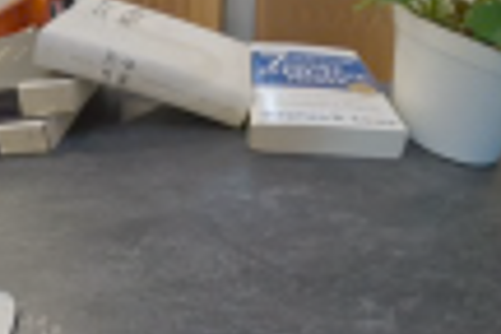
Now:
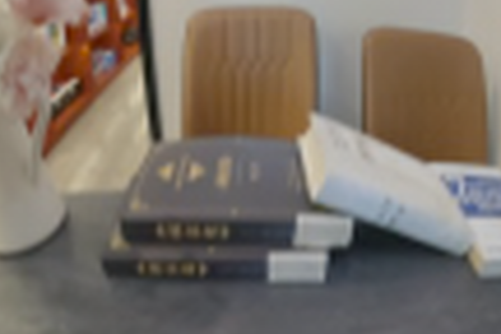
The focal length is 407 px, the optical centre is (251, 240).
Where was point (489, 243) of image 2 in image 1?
[274, 109]
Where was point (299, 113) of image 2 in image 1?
hidden
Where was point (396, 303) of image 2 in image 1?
[113, 173]
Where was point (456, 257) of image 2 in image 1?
[231, 128]
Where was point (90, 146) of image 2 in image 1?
hidden
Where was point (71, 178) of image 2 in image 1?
hidden
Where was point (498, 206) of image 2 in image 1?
[322, 78]
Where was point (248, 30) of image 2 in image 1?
out of view
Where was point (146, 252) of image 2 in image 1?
out of view
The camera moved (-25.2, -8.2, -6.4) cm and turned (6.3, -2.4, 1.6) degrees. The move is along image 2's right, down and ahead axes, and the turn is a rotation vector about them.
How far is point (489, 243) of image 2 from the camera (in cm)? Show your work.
In image 1: (274, 109)
Lens distortion: too large to triangulate
Estimated depth: about 42.1 cm
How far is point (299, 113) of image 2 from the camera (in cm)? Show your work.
In image 1: hidden, so can't triangulate
Estimated depth: about 122.1 cm
